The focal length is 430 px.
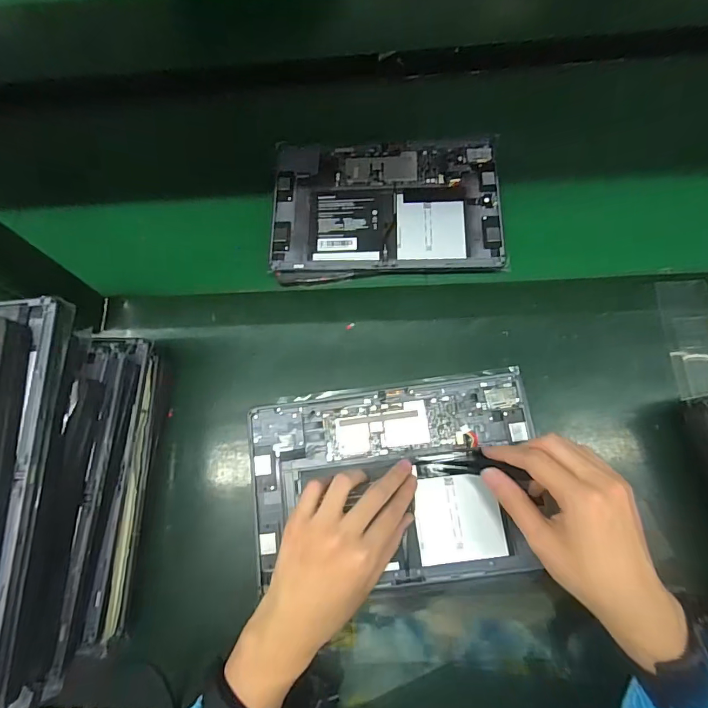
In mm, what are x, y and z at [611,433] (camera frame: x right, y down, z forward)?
(244, 75, 403)

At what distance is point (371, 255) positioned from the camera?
46.7 cm

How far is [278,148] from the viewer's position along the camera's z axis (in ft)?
1.729

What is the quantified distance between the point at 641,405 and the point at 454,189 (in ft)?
0.982

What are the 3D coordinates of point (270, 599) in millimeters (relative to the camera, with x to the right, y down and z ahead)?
(-63, 186, 324)

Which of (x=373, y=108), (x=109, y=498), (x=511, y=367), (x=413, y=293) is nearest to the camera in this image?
(x=109, y=498)

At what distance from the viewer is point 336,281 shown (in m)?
0.469

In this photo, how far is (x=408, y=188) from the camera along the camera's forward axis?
492 millimetres

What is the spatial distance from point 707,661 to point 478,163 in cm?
48.3

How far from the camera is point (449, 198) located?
486mm

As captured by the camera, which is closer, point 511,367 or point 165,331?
point 511,367

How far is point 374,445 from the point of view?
0.391 m

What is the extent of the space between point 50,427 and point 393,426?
26.6 centimetres

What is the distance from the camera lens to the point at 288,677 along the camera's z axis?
30.5 cm

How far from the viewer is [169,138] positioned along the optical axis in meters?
0.866

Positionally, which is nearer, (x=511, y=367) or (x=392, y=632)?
(x=511, y=367)

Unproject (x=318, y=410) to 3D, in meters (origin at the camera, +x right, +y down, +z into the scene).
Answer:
(-0.034, 0.053, 0.402)

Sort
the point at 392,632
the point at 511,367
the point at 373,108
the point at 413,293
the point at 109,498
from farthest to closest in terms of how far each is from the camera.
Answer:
the point at 373,108 → the point at 392,632 → the point at 413,293 → the point at 511,367 → the point at 109,498

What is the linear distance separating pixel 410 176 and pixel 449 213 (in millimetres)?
67

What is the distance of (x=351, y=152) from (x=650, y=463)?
0.464m

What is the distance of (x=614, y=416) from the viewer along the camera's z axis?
1.346 feet

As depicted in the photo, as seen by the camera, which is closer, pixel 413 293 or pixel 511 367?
pixel 511 367

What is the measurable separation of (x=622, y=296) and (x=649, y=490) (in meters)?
0.191
